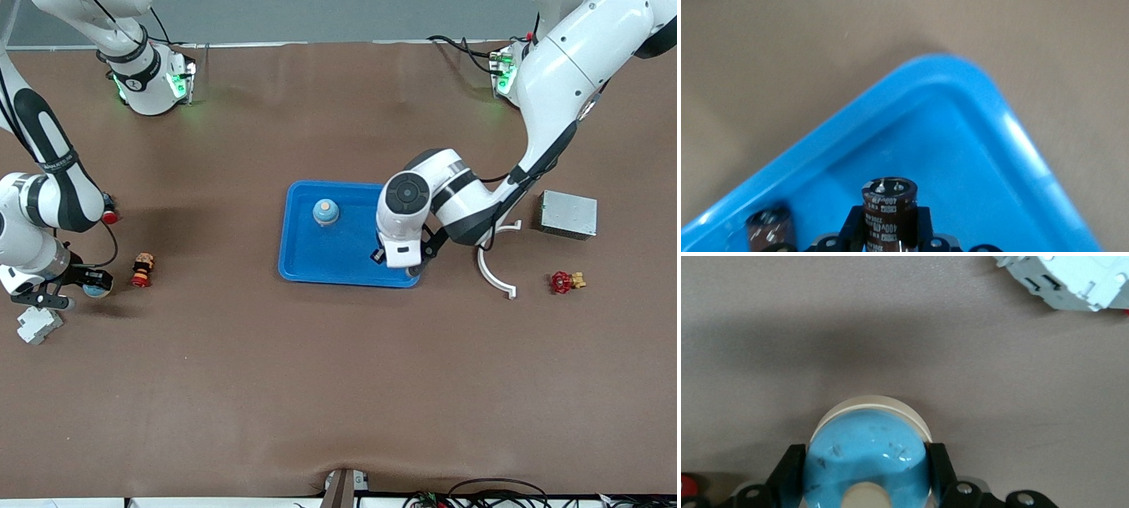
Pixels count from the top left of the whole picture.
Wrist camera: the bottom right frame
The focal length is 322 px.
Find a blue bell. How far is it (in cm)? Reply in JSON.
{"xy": [866, 475], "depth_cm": 12.5}
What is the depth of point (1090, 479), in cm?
16.5
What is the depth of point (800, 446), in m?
0.15
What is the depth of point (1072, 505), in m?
0.17
